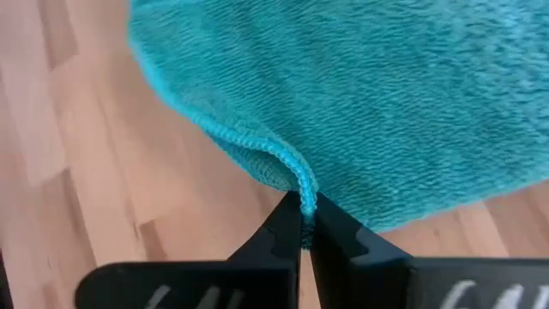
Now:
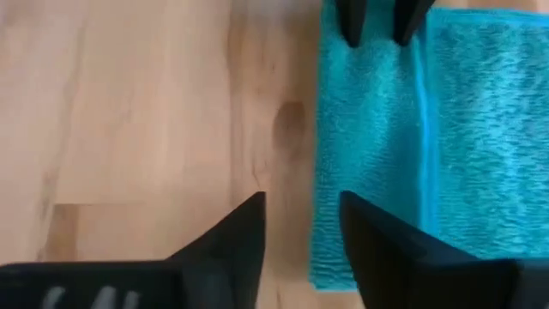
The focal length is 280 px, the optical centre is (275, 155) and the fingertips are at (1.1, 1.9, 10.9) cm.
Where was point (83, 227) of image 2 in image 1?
[162, 234]
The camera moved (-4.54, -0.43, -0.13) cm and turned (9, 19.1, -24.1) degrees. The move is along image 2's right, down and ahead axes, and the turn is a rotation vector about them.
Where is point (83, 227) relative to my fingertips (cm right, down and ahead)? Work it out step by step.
Same point in image 1: (162, 234)
Lens distortion: small
With the camera's turn undone = (162, 234) rotated by (-9, -19.1, 24.1) degrees = (-21, 216)
Shift in x = -21 - 83 = -104 px
Pixels from centre = -21 - 275 = -296 px
Depth = (focal length × move right - pixels from centre × move ahead) / shift = (280 × (-4.54) - (-296) × (-0.13)) / (-104) = (-1271.2 - 38.48) / (-104) = -1309.68 / (-104) = 12.6 cm
Right of the camera ≈ -8.8 cm
Down from the camera ≈ 3.3 cm
Offset = (right, down, depth) - fingertips = (-8.8, 3.3, 12.6) - (1.1, 1.9, 10.9) = (-9.9, 1.4, 1.7) cm
Would the fingertips close on that exact spot? no
